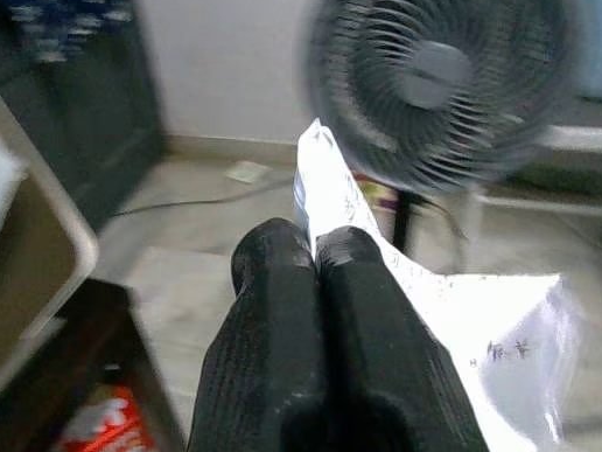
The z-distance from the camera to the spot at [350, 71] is 472 mm.
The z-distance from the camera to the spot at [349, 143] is 505 mm.
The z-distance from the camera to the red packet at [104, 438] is 751 mm.
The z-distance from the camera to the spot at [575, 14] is 404 mm.
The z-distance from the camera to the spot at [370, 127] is 496 mm.
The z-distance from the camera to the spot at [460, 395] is 62 mm.
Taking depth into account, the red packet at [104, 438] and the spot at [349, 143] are 621 mm apart.
